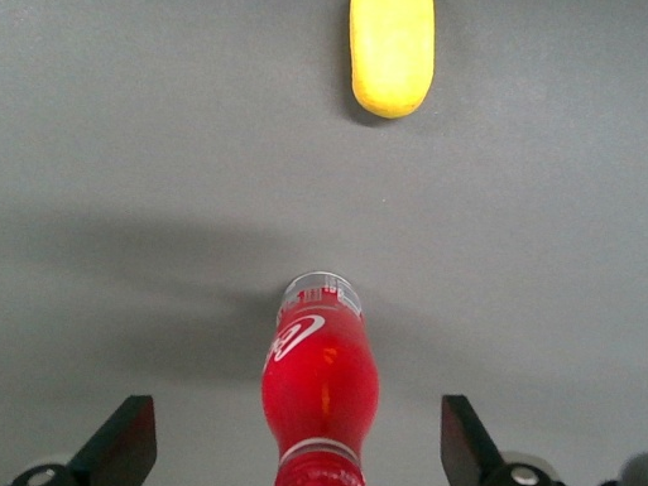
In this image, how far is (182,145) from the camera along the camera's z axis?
11.68 inches

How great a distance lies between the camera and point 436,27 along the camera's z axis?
288mm

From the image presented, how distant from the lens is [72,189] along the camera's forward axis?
30.0 centimetres

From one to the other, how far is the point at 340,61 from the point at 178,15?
3.87 inches

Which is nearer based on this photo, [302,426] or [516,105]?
[302,426]

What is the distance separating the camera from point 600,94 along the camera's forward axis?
299 mm

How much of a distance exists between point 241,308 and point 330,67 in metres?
0.161

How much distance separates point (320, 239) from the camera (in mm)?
311

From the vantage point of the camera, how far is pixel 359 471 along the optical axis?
0.149m

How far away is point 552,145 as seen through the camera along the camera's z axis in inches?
11.97

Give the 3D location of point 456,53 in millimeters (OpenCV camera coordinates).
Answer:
(80, -114, 291)

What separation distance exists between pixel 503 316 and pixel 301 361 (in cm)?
18.2

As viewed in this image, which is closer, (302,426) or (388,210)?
(302,426)

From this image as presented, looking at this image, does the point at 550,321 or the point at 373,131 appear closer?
the point at 373,131

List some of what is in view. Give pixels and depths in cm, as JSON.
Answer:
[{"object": "bottle", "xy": [320, 420], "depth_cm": 16.5}]

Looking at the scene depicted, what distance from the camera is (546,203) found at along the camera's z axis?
0.311 m

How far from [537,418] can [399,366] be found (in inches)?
4.22

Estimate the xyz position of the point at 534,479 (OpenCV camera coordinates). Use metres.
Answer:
(0.041, 0.046, 0.094)
